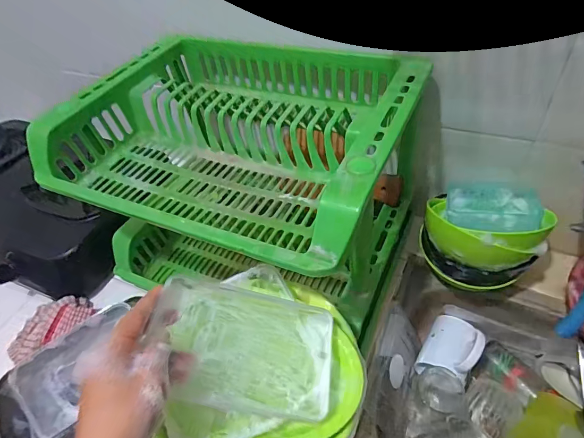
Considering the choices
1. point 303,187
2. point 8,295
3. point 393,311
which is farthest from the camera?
point 8,295

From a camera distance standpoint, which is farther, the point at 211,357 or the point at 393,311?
the point at 393,311

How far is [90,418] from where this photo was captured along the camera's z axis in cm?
26.8

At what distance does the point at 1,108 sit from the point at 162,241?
0.852 m

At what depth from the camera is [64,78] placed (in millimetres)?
1404

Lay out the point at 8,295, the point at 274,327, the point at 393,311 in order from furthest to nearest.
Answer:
the point at 8,295, the point at 393,311, the point at 274,327

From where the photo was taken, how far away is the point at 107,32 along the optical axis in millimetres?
1555

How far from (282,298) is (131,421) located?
0.202 meters

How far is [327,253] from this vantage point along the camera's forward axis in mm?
353

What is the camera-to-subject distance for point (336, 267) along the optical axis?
0.352 meters

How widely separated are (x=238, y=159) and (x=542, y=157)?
0.464 meters

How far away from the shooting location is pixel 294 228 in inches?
17.51

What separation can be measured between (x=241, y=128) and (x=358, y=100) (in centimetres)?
19.7

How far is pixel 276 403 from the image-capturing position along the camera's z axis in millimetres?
365

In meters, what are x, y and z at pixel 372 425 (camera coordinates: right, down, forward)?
(0.114, 0.291, 0.507)

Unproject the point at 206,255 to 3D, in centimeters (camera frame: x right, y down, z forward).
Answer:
(-17.1, 7.4, 74.9)

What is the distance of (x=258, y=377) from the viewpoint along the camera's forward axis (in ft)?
1.231

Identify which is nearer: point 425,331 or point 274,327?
point 274,327

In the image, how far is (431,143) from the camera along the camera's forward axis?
0.601 metres

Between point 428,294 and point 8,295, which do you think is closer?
point 428,294

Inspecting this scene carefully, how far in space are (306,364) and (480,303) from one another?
396mm

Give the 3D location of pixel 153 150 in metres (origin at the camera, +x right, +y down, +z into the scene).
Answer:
(-0.223, -0.111, 0.608)

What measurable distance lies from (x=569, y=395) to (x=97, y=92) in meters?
0.894
